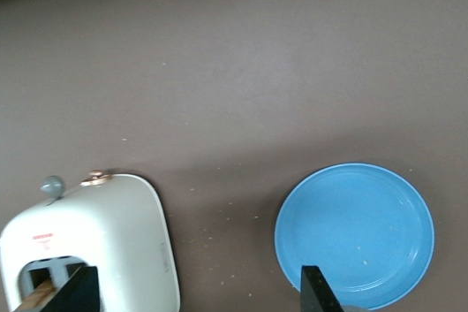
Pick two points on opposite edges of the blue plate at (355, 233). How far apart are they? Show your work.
Real size ≈ 19.9 cm
Edge pixels: (280, 210), (431, 257)
Size in the image = √((431 − 280)² + (257 − 210)²) = 158 px
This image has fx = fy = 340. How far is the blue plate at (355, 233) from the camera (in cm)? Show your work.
Distance = focal length × real size ÷ size in the image = 340 × 19.9 ÷ 158 = 42.8 cm
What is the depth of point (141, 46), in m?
0.472
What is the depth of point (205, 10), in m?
0.457
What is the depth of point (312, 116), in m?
0.452
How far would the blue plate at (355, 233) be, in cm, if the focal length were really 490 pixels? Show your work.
Distance = focal length × real size ÷ size in the image = 490 × 19.9 ÷ 158 = 61.7 cm
